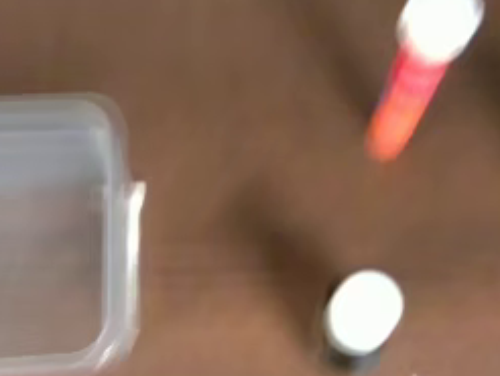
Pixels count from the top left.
**Question:** With the white cap located at column 366, row 305 as the reference, is the orange Redoxon tube down or up on screen?
A: up
B: down
**Answer:** A

**Question:** Is the width of the white cap located at column 366, row 305 under 5.8 cm?
A: No
B: Yes
**Answer:** B

**Question:** Which way across the photo must the orange Redoxon tube be dragged so that it reaches the white cap located at column 366, row 305? Pick right or left.
A: right
B: left
**Answer:** B

